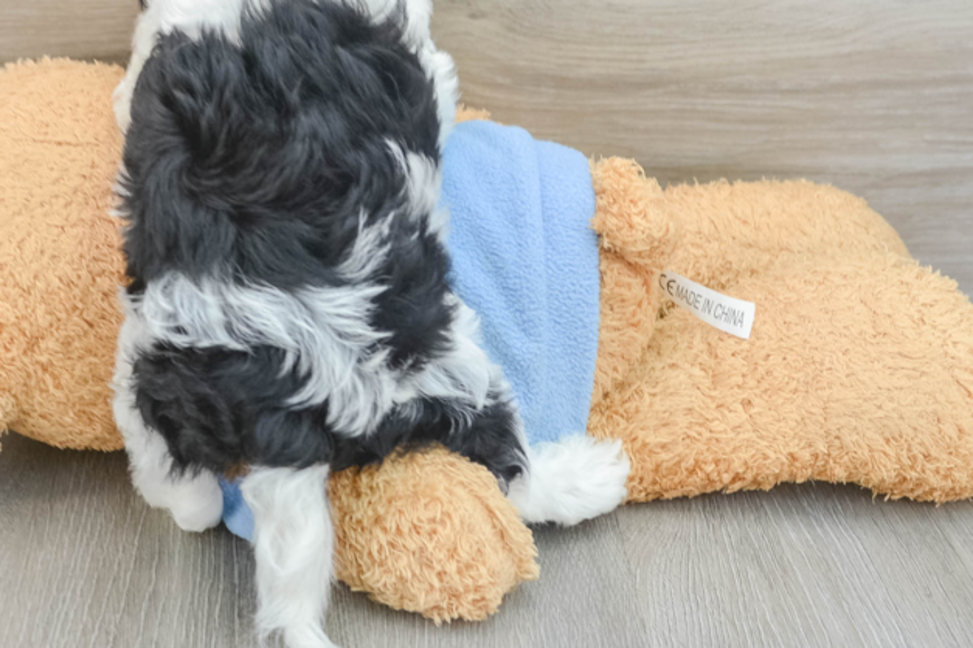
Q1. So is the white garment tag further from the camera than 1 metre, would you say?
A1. no

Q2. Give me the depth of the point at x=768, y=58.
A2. 0.660 metres

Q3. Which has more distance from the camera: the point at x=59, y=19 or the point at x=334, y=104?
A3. the point at x=59, y=19

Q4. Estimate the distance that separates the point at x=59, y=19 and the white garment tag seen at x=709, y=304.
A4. 0.343 metres

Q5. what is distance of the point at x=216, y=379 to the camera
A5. 0.485 metres

